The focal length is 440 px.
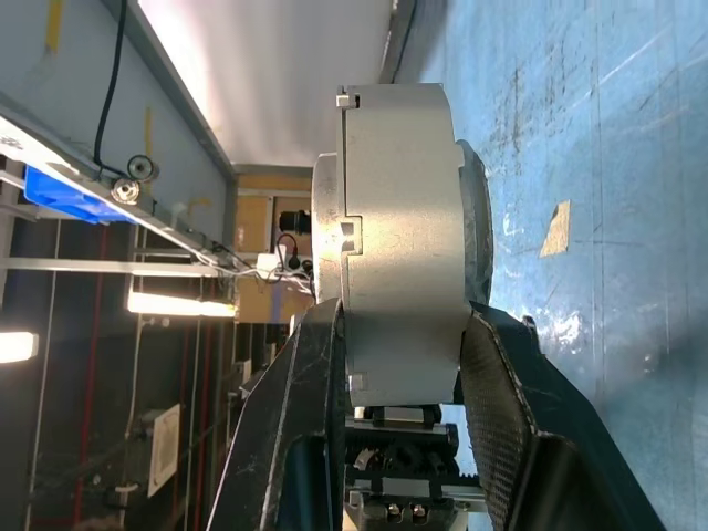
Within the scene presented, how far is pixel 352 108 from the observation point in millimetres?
97

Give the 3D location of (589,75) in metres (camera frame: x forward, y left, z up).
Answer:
(0.195, -0.108, 0.087)

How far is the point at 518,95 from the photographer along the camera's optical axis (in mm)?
274

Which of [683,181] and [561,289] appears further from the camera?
[561,289]

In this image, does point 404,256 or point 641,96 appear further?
point 641,96

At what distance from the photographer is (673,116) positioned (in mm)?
144

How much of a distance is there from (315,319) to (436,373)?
32mm

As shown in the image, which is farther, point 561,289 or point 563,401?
point 561,289

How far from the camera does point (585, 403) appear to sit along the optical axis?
2.56 inches

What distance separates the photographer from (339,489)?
7.0 centimetres

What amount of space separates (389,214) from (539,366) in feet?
0.13

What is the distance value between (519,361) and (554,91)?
205 millimetres

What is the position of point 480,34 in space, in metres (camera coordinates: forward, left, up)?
(0.353, -0.107, 0.190)

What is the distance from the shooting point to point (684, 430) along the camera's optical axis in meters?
0.14

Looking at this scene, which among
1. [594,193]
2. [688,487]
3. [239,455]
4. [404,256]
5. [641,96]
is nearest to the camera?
[239,455]

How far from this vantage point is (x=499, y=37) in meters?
0.31

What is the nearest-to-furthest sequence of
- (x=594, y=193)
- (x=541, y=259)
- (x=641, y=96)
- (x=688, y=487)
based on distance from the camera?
(x=688, y=487) → (x=641, y=96) → (x=594, y=193) → (x=541, y=259)

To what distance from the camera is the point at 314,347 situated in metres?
0.07

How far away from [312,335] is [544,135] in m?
0.21

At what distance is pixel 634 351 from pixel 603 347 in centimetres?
1.8

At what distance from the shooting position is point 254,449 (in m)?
0.06

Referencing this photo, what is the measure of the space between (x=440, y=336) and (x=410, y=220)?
0.03m

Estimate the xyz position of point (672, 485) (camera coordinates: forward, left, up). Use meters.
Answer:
(0.139, -0.103, -0.069)
